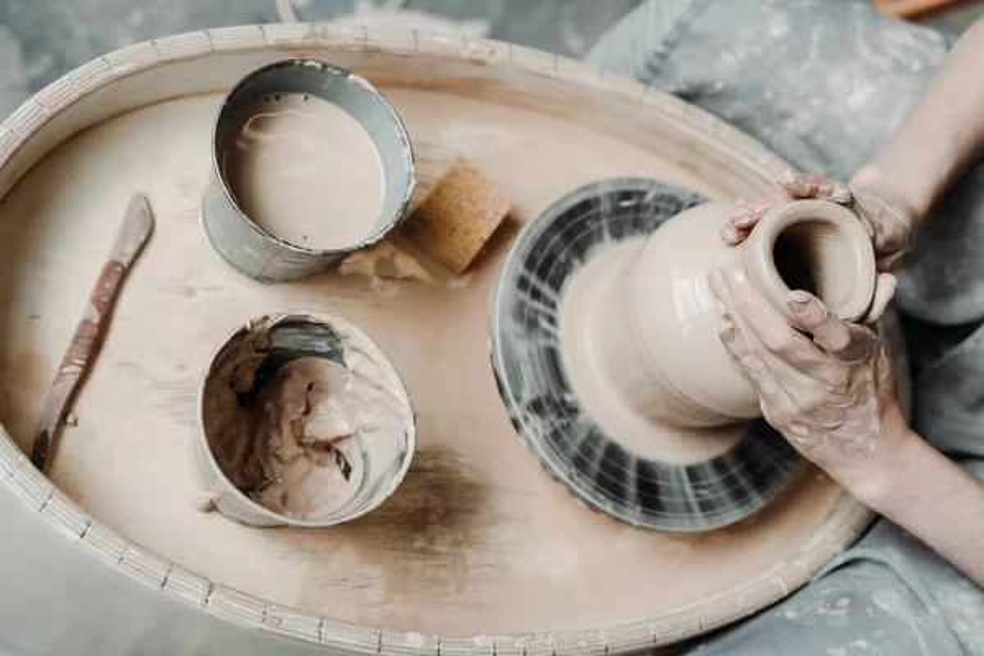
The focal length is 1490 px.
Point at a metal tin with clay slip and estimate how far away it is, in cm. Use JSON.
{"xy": [348, 99], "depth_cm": 100.2}
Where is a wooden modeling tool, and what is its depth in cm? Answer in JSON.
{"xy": [91, 323], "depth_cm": 95.9}
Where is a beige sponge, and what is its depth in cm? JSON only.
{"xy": [458, 215], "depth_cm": 105.5}
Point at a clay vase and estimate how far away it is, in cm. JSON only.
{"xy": [684, 312], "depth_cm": 94.7}
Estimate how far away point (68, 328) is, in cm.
96.0
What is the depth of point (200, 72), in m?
1.016
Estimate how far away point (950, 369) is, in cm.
114.5
